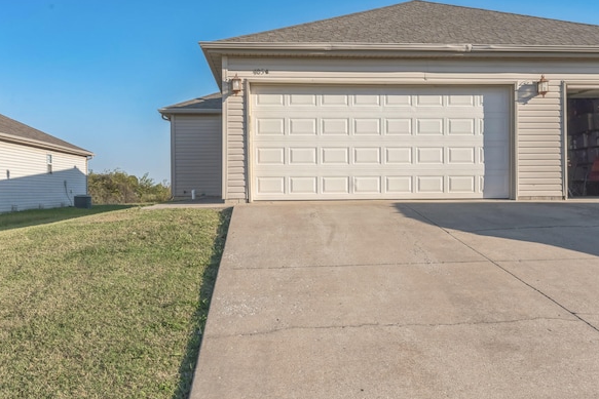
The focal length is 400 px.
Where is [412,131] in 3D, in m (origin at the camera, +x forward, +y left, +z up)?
(8.06, -2.28, 1.37)

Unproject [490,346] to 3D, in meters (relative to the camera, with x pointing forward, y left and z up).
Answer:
(2.81, -1.35, -1.04)

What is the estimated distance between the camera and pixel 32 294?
155 inches

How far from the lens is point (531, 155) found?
810 cm

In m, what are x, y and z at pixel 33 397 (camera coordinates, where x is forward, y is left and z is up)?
(2.47, 1.61, -1.20)

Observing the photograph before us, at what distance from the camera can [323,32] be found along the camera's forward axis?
836cm

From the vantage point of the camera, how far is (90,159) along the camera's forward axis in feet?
75.5

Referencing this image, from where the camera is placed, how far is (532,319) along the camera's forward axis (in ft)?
10.4

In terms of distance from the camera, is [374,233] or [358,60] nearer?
[374,233]

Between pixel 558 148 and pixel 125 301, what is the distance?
8.45m

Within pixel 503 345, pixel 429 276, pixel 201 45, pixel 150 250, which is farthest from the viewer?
pixel 201 45

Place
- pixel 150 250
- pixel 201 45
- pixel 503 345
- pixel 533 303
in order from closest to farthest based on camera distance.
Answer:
pixel 503 345 → pixel 533 303 → pixel 150 250 → pixel 201 45

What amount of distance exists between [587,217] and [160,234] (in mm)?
6611

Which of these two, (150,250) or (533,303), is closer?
(533,303)

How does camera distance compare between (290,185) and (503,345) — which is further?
(290,185)

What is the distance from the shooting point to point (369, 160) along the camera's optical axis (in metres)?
8.06

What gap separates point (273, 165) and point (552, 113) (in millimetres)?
5788

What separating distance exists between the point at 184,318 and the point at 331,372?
4.65 feet

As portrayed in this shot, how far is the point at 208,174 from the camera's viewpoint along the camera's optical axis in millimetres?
14007

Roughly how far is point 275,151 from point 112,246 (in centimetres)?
372

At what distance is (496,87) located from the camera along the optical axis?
8.15 m

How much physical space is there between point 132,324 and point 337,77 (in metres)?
6.17

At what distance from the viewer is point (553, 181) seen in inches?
323
